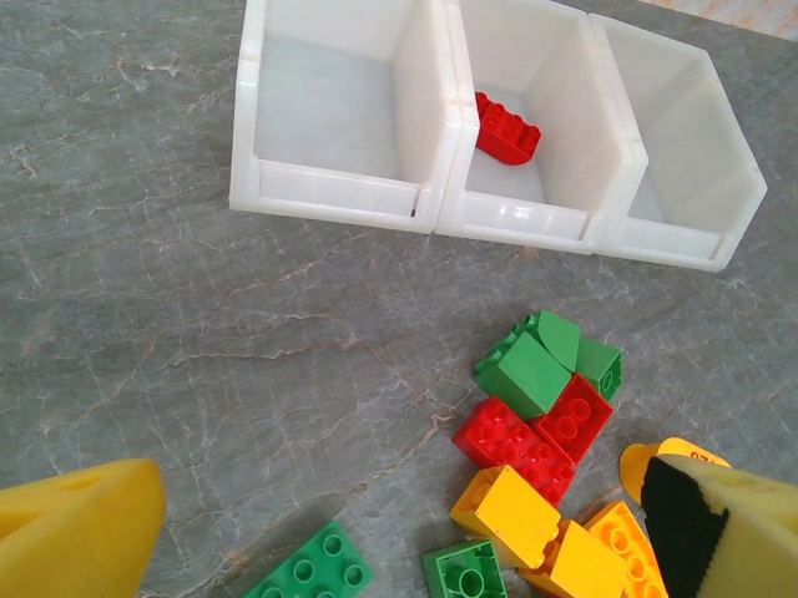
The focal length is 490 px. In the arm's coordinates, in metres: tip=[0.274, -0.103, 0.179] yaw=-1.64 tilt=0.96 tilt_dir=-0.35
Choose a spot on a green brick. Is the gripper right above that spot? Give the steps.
Green brick: at (464, 569)
Going straight down, the gripper lands at: (279, 516)
Gap right in the image ≈ 0.087 m
Gap up in the image ≈ -0.024 m
Image right, in the arm's axes = (cos(yaw), sin(yaw)) = (cos(-1.64), sin(-1.64)) = (-0.069, -0.998)
Image up, in the arm's axes = (-sin(yaw), cos(yaw)) = (0.998, -0.069)
Move = gap right · image right + gap up · image up = 0.087 · (-0.069, -0.998) + (-0.024) · (0.998, -0.069) = (-0.030, -0.085) m
Target = tip + move = (0.274, -0.103) + (-0.030, -0.085) = (0.244, -0.188) m
Length of the move = √((-0.030)² + (-0.085)²) = 0.090 m
Lined up (within 0.02 m)? 0.090 ≥ 0.02, so no
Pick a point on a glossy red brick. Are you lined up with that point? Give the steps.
Glossy red brick: at (580, 411)
Going straight down, the gripper lands at: (279, 516)
Gap right in the image ≈ 0.167 m
Gap up in the image ≈ 0.057 m
Image right, in the arm's axes = (cos(yaw), sin(yaw)) = (cos(-1.64), sin(-1.64)) = (-0.069, -0.998)
Image up, in the arm's axes = (-sin(yaw), cos(yaw)) = (0.998, -0.069)
Move = gap right · image right + gap up · image up = 0.167 · (-0.069, -0.998) + 0.057 · (0.998, -0.069) = (0.045, -0.171) m
Target = tip + move = (0.274, -0.103) + (0.045, -0.171) = (0.319, -0.274) m
Length of the move = √(0.045² + (-0.171)²) = 0.177 m
Lined up (within 0.02 m)? 0.177 ≥ 0.02, so no
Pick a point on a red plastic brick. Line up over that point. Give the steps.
Red plastic brick: at (505, 137)
Going straight down, the gripper lands at: (279, 516)
Gap right in the image ≈ 0.136 m
Gap up in the image ≈ 0.258 m
Image right, in the arm's axes = (cos(yaw), sin(yaw)) = (cos(-1.64), sin(-1.64)) = (-0.069, -0.998)
Image up, in the arm's axes = (-sin(yaw), cos(yaw)) = (0.998, -0.069)
Move = gap right · image right + gap up · image up = 0.136 · (-0.069, -0.998) + 0.258 · (0.998, -0.069) = (0.248, -0.154) m
Target = tip + move = (0.274, -0.103) + (0.248, -0.154) = (0.522, -0.257) m
Length of the move = √(0.248² + (-0.154)²) = 0.292 m
Already lined up (within 0.02 m)? 0.292 ≥ 0.02, so no
